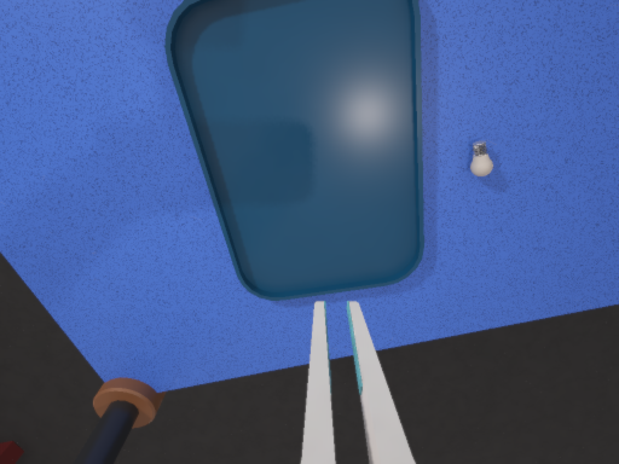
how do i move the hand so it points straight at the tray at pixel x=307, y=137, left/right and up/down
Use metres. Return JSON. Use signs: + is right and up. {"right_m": -0.012, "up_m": 0.021}
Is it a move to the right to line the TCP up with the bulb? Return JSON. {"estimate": true}
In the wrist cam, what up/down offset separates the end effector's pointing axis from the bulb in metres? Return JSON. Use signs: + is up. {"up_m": 0.002}
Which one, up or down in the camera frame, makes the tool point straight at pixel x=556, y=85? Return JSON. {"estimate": "up"}
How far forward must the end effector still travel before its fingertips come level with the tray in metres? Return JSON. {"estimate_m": 0.217}
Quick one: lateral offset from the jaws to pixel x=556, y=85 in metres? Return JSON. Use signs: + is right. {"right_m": 0.220}
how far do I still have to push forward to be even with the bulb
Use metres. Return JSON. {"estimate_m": 0.203}
